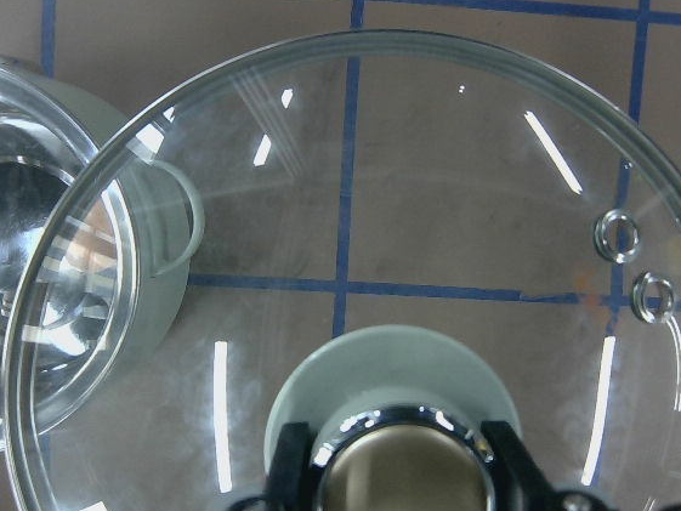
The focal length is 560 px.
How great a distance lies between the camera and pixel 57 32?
44.0 centimetres

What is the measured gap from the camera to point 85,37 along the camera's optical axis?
1.447 feet

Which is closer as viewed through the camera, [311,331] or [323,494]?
[323,494]

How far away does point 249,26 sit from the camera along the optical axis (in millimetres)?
442

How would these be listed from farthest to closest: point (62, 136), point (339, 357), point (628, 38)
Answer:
point (628, 38) > point (62, 136) > point (339, 357)

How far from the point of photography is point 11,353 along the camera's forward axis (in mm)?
182

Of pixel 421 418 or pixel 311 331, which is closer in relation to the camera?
pixel 421 418

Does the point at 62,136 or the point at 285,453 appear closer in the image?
the point at 285,453

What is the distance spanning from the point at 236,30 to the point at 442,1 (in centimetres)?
16.7

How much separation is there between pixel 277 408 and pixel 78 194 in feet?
0.308

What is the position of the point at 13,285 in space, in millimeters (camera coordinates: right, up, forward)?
(-245, -23, 427)

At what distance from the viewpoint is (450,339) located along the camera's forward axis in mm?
160

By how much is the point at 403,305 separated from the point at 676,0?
1.123 ft

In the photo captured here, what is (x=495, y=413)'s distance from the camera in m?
0.152

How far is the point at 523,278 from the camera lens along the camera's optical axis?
18.24 inches

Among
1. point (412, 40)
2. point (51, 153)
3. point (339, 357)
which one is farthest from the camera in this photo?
point (51, 153)

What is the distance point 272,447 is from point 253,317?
244 mm

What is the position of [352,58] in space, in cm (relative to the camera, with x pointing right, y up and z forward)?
(0.4, 6.7, 19.1)

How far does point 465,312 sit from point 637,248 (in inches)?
10.70

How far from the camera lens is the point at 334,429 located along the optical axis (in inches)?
5.45

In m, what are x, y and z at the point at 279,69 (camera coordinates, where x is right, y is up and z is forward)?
(-0.021, 0.064, 0.192)

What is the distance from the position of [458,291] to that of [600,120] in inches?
12.15

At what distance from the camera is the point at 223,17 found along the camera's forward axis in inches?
17.37
